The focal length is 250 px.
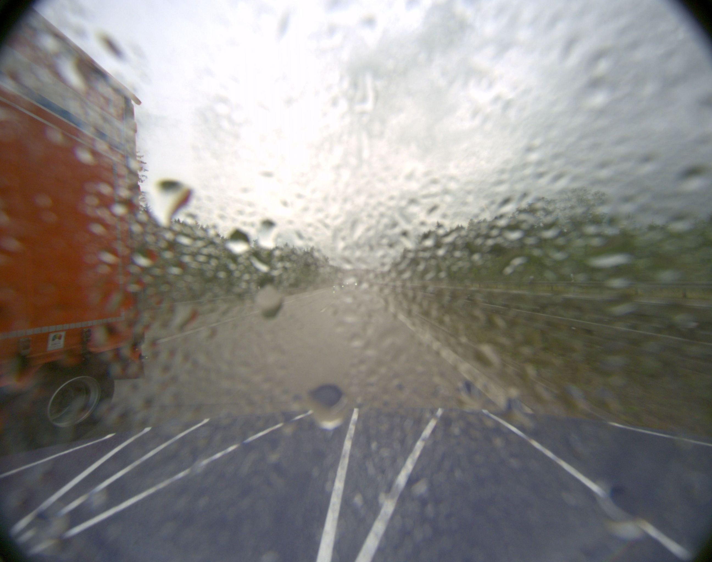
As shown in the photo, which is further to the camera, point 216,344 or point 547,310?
point 216,344

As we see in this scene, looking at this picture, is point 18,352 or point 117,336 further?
point 117,336

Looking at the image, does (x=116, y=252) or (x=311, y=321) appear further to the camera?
(x=311, y=321)

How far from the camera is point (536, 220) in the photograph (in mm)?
74948

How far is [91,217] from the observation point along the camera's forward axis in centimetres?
269

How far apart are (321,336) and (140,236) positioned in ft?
16.3

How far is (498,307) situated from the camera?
6.96m

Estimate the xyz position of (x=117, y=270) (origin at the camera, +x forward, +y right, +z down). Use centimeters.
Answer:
(302, -289, -16)

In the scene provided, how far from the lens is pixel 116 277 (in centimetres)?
297

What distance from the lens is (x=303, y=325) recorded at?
9.42m

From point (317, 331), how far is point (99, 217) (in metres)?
6.08

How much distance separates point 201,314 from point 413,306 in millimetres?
12429

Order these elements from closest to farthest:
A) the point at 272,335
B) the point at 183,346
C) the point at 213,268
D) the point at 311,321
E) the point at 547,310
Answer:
the point at 547,310 → the point at 183,346 → the point at 272,335 → the point at 311,321 → the point at 213,268

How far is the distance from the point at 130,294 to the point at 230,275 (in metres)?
21.7

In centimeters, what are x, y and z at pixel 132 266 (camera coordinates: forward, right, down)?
(313, -281, -22)

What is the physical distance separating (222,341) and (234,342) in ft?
2.06

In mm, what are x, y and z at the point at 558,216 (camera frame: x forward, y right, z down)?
(71711, 57552, -19228)

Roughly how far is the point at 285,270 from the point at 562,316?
3930 cm

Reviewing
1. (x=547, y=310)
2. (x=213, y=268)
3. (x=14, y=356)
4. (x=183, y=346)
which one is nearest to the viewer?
(x=14, y=356)

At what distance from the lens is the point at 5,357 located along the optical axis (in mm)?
1980

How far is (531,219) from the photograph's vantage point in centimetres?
7404

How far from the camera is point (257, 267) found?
101 feet

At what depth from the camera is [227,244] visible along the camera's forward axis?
7480 cm
